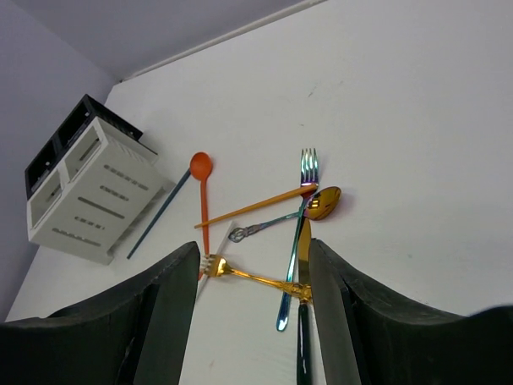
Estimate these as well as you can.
Gripper's trailing side when heading for the gold spoon located at (323, 202), camera view: right or left? -> left
Viewing the camera frame through a mirror by mistake, on which side of the gripper would the gold spoon located at (323, 202) seem to be, right or left? -> left
Hand placement for shoving the gold fork located at (217, 266) toward the gripper: right or left side of it, from the camera's view? -> left
